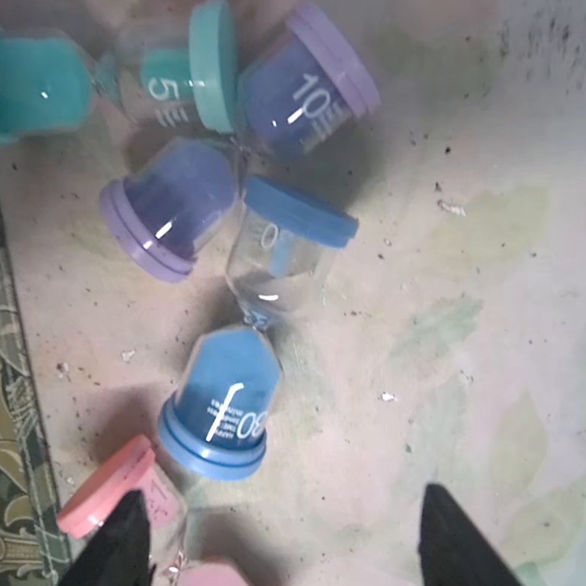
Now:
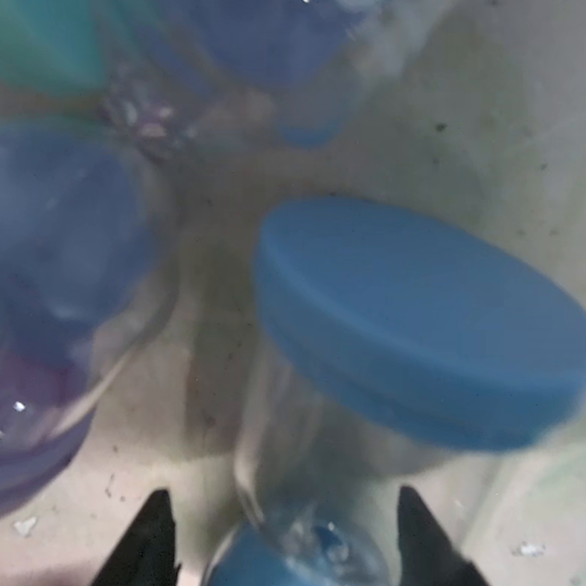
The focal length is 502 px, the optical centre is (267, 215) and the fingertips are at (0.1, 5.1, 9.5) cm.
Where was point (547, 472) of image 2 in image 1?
[395, 347]
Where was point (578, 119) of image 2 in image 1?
[403, 176]
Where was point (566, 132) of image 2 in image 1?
[398, 180]
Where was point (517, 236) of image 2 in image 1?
[379, 222]
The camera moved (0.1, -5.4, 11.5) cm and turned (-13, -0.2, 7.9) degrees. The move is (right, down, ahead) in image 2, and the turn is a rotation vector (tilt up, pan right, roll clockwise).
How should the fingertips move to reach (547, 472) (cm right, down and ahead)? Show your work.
In image 1: (395, 347)
Lens distortion: small
With the camera's turn undone = (395, 347) rotated by (13, 0.2, -7.9) degrees = (402, 212)
Shift in y = 212 - 472 = -260 px
Pixels from centre = 212 - 215 = -3 px
Depth = (focal length * move down - pixels from centre * move ahead) / shift = (502 * (-5.4) - (-3) * 11.5) / (-260) = (-2710.8 - (-34.5)) / (-260) = -2676.3 / (-260) = 10.3 cm
Right of the camera ~ 5.7 cm
Down from the camera ~ 4.9 cm
Offset = (right, down, depth) - fingertips = (5.7, 4.9, 10.3) - (0.1, 5.1, 9.5) = (5.6, -0.2, 0.8) cm
Would the fingertips close on that exact spot? no
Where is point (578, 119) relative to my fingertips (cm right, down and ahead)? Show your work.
In image 1: (403, 176)
Lens distortion: small
With the camera's turn undone = (403, 176) rotated by (13, 0.2, -7.9) degrees = (397, 38)
Shift in x = 397 - 578 = -181 px
Pixels from centre = 397 - 267 = 130 px
Depth = (focal length * move right - pixels from centre * move ahead) / shift = (502 * 0.1 - 130 * 11.5) / (-181) = (50.2 - 1495) / (-181) = -1444.8 / (-181) = 8.0 cm
Right of the camera = (x - centre x) * depth / focal length = (578 - 267) * 8.0 / 502 = 5.0 cm
Down from the camera = (y - centre y) * depth / focal length = (119 - 215) * 8.0 / 502 = -1.5 cm
Offset = (right, down, depth) - fingertips = (5.0, -1.5, 8.0) - (0.1, 5.1, 9.5) = (4.9, -6.6, -1.5) cm
Would the fingertips close on that exact spot? no
